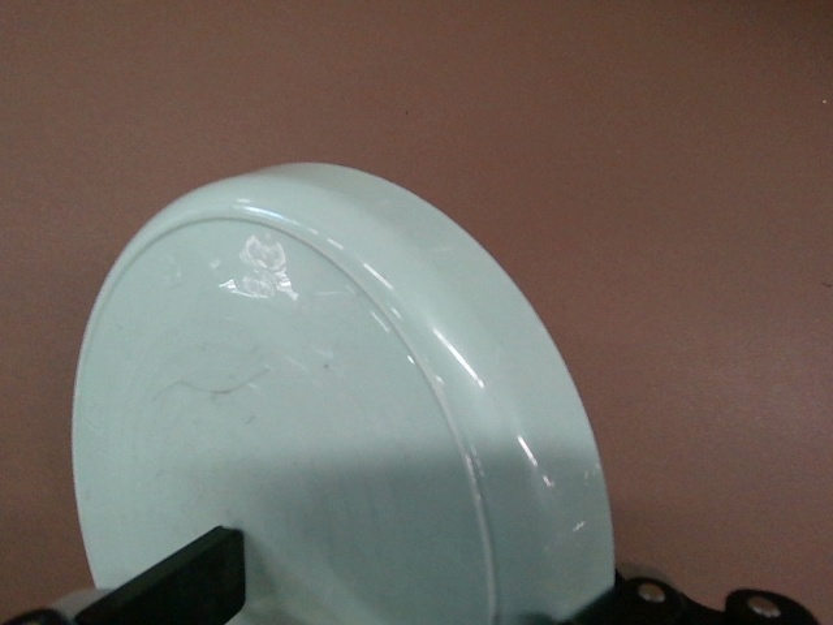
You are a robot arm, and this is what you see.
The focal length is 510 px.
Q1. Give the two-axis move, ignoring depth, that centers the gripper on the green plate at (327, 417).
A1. 0.9 cm to the left, 4.6 cm up

